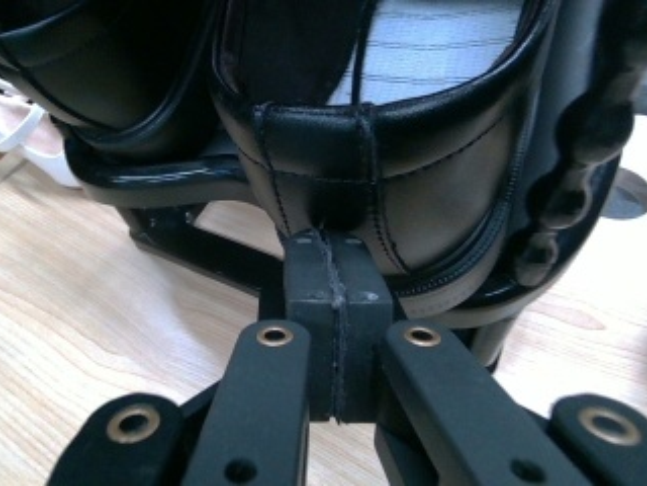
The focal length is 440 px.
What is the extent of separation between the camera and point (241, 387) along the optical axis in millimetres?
59

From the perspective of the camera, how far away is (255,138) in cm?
9.2

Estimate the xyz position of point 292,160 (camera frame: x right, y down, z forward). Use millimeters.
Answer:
(-7, -17, 94)

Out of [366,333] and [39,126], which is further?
[39,126]

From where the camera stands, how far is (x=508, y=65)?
8.5cm

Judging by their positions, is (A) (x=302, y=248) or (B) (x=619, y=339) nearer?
(A) (x=302, y=248)

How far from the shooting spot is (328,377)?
83 mm

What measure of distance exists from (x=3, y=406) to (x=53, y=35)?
0.799 ft

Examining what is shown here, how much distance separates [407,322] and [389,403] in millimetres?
14

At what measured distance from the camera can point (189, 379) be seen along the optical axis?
0.27 meters

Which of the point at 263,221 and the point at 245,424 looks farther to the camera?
the point at 263,221

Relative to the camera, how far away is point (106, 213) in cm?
35.7

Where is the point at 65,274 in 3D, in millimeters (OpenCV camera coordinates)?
(-200, 24, 325)

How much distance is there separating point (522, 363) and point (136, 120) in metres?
0.24

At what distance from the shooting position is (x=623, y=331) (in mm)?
262

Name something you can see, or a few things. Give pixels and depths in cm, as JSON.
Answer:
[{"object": "black shoe", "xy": [385, 152], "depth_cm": 8.7}]

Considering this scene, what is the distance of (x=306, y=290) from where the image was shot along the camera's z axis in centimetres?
8.3

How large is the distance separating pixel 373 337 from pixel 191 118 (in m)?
0.17
